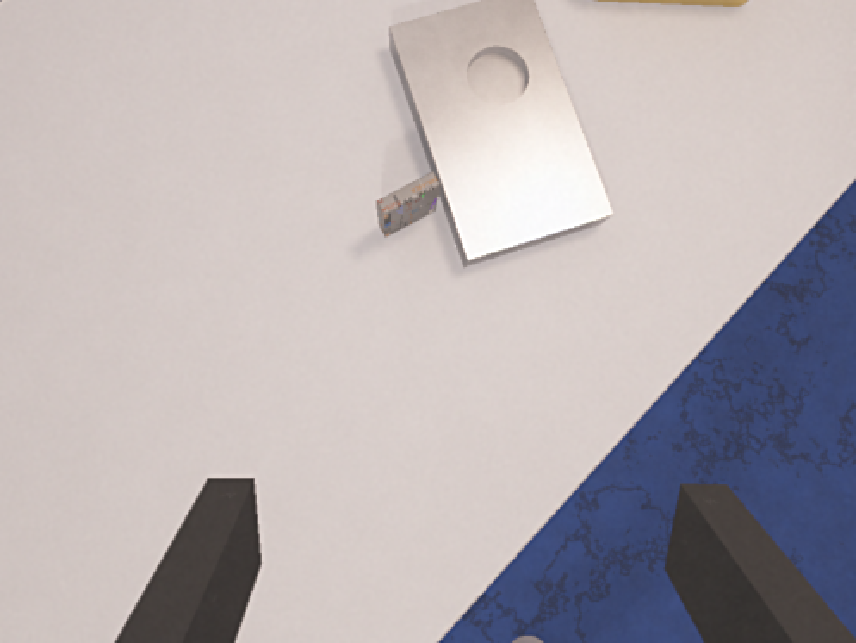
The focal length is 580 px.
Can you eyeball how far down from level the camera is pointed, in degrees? ~83 degrees
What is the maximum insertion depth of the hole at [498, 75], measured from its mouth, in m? ~0.010 m
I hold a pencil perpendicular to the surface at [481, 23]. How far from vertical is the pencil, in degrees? ~0 degrees
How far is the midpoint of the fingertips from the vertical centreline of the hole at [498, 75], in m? ~0.244 m
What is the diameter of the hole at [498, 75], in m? ~0.044 m
